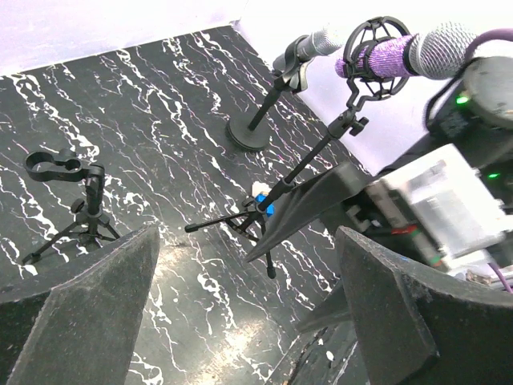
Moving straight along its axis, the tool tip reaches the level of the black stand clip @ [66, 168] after 15.2 cm.
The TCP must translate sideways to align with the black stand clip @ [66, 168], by 19.4 cm to the left.
